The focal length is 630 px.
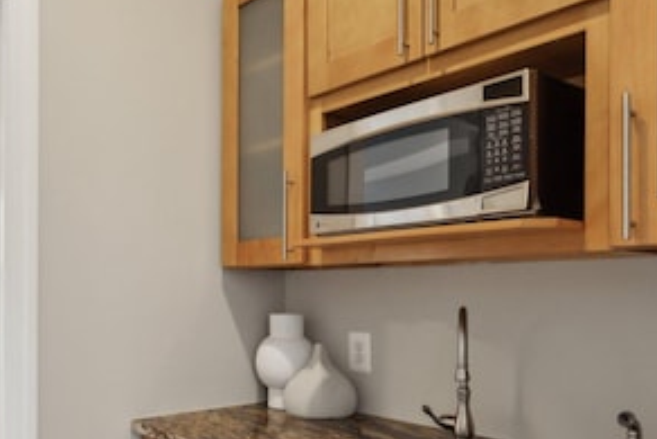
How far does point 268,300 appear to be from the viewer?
2300mm

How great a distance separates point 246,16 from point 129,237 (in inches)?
32.1

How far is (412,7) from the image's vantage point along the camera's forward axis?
1.64 meters

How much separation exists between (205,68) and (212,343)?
3.01ft

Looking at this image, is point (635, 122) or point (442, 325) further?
point (442, 325)

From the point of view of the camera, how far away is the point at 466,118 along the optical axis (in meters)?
1.46

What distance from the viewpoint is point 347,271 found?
218cm

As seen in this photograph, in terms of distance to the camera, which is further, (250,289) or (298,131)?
(250,289)

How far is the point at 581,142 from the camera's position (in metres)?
1.47

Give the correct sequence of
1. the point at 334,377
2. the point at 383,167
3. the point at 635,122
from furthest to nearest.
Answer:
1. the point at 334,377
2. the point at 383,167
3. the point at 635,122

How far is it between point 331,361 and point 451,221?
2.90 feet

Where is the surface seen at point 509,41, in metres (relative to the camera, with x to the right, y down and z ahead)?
(0.37, -0.36, 1.49)

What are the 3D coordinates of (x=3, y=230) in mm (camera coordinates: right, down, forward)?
(-874, 28, 1605)

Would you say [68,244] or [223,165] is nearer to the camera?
[68,244]

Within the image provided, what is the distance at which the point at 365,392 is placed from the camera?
2.07 m

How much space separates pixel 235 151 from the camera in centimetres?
212

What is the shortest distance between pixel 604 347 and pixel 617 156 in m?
0.54

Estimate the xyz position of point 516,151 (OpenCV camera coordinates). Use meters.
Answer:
(0.36, -0.12, 1.37)

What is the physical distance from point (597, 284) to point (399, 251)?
0.47 meters

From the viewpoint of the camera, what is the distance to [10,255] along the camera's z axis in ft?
5.25

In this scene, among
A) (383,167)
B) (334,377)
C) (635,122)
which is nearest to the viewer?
(635,122)

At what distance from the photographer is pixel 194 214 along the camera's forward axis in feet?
6.80

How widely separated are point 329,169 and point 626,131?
726 millimetres
